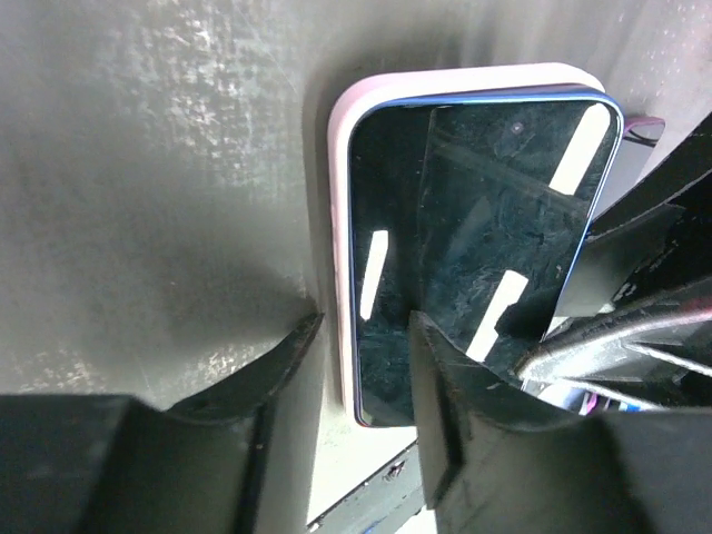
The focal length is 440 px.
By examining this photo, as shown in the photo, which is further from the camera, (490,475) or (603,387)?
(603,387)

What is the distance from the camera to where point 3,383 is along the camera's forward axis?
87mm

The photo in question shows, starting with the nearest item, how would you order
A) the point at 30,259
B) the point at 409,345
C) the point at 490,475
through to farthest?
the point at 490,475, the point at 30,259, the point at 409,345

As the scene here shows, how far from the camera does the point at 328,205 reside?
12.5cm

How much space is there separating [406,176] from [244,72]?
4.6 cm

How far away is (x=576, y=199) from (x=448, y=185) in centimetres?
4.0

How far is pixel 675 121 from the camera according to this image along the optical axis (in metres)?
0.330

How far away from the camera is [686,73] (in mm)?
288

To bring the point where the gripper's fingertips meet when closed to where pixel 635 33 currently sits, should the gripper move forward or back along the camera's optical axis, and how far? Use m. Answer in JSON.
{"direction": "forward", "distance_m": 0.056}

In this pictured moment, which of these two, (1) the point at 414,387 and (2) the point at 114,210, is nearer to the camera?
(2) the point at 114,210

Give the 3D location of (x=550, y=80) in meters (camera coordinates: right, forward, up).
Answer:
(0.048, 0.109, 0.047)

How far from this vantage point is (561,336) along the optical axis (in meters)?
0.146

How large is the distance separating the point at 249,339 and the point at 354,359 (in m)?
0.044

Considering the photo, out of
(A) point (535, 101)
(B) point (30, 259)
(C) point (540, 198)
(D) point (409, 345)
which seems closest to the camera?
(B) point (30, 259)

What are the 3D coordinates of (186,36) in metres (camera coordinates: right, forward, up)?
(-0.032, 0.078, 0.042)

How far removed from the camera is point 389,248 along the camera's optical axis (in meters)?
0.128

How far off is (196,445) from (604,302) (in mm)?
167

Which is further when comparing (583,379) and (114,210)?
(583,379)

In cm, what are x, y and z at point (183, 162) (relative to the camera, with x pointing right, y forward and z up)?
(-3.7, 9.0, 2.2)

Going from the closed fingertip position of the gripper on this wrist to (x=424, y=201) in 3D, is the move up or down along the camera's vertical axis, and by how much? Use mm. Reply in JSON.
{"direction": "up", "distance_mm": 37}

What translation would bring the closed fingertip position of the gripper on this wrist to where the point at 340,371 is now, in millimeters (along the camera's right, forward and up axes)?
(-9, 19, -21)

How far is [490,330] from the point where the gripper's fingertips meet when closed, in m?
0.046

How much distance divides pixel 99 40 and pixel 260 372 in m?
0.067

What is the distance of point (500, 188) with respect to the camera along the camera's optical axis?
11.9 cm

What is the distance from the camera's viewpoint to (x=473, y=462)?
0.061 m

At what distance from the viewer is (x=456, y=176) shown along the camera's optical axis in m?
0.115

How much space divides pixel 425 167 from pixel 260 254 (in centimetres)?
4.9
